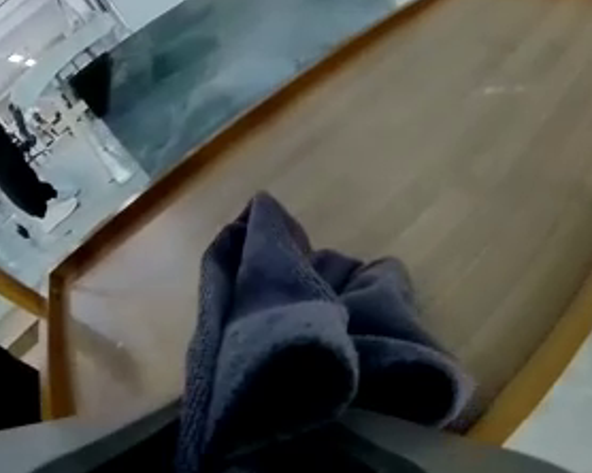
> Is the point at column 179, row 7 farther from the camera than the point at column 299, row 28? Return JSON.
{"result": false}
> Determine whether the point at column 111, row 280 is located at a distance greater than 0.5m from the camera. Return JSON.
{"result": false}
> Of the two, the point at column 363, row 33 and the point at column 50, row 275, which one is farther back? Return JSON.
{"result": "point at column 363, row 33"}
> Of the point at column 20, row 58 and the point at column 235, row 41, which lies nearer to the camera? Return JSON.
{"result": "point at column 235, row 41"}
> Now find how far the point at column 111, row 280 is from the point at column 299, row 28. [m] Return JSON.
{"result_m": 0.435}
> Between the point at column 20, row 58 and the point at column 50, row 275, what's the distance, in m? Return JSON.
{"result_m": 7.171}
